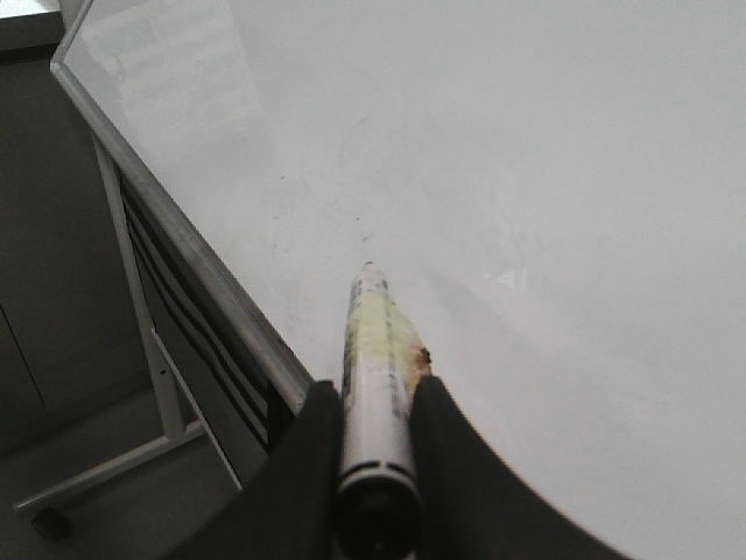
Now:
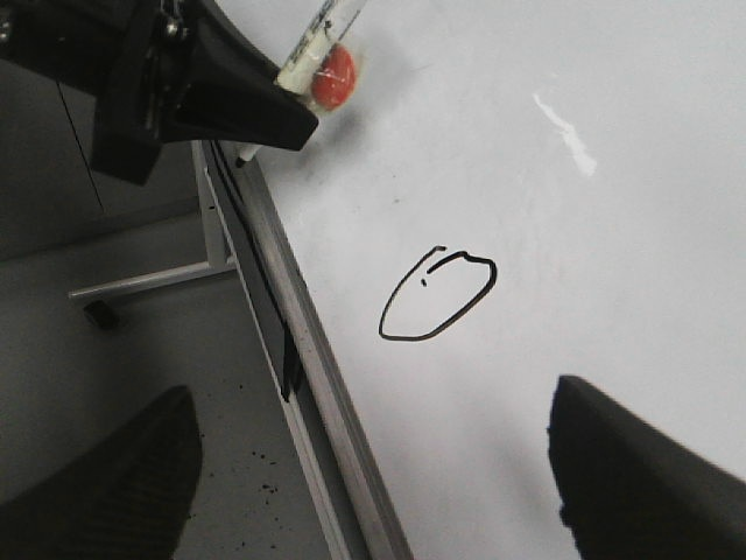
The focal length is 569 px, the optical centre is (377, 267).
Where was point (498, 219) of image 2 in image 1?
[467, 219]
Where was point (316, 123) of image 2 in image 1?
moved
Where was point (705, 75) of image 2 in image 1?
[609, 46]
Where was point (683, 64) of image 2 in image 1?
[588, 45]
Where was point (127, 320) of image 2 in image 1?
[83, 522]
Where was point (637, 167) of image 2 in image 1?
[578, 133]
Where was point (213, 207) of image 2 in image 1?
[165, 369]
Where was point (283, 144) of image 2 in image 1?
moved
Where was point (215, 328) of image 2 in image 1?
[183, 508]
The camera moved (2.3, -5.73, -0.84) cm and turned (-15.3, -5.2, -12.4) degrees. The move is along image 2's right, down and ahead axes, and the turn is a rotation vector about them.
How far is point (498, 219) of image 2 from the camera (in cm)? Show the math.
In image 1: (467, 219)
Lens distortion: small
Without the rotation = (467, 219) rotated by (15.3, 5.2, 12.4) degrees = (554, 86)
Disparity in y = 86 - 219 = -133 px
Pixels from centre = 86 - 267 = -181 px
Depth = (focal length · move down - pixels from centre · move ahead) / disparity = (569 · (-5.73) - (-181) · (-0.84)) / (-133) = (-3260.37 - 152.04) / (-133) = -3412.41 / (-133) = 25.7 cm
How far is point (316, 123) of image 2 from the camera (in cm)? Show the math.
In image 1: it moved, so can't triangulate
Depth ≈ 27.6 cm
